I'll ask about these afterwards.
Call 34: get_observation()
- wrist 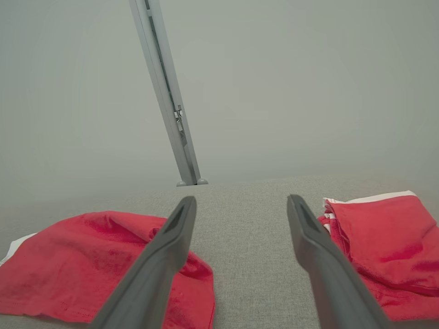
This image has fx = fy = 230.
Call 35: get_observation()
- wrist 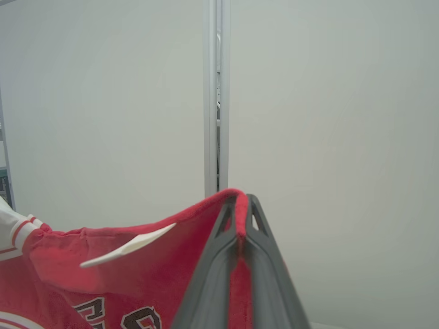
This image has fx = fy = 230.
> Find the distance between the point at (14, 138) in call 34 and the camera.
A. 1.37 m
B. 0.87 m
B.
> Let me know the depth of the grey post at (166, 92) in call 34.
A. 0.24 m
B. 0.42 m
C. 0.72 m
C.
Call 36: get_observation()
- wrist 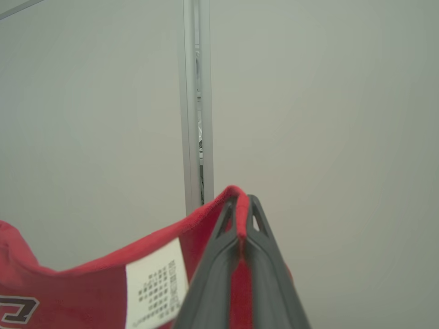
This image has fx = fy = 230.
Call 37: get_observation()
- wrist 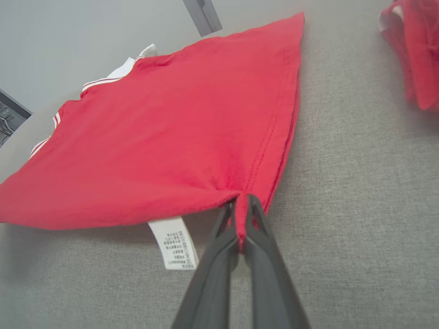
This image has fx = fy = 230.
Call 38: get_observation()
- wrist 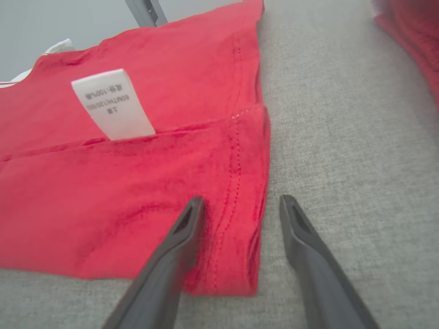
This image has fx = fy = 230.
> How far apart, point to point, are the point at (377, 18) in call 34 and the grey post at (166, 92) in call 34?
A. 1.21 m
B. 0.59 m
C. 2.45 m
B.
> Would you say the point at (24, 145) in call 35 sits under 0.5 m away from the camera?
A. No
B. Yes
A.
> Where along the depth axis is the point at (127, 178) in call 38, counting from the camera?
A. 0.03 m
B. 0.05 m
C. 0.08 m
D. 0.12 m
D.
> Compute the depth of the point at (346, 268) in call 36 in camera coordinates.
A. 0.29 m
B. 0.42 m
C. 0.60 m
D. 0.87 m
B.
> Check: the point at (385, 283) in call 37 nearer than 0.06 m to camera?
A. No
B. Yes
A.
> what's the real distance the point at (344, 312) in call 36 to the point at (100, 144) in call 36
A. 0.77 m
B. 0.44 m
A.
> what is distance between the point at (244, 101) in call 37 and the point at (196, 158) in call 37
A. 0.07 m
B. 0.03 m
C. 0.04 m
A.
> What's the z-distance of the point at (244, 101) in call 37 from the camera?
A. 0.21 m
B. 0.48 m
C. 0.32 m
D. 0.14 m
A.
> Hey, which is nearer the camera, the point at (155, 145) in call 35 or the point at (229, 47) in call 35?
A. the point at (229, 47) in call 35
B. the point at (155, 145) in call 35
A.
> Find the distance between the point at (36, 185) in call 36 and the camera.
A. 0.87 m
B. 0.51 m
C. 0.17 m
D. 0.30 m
A.
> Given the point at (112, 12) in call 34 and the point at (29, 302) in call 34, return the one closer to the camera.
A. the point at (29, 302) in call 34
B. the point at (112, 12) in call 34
A.
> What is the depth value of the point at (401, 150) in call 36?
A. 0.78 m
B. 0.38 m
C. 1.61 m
B.
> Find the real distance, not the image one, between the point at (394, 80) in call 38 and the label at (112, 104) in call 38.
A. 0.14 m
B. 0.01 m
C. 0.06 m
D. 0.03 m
A.
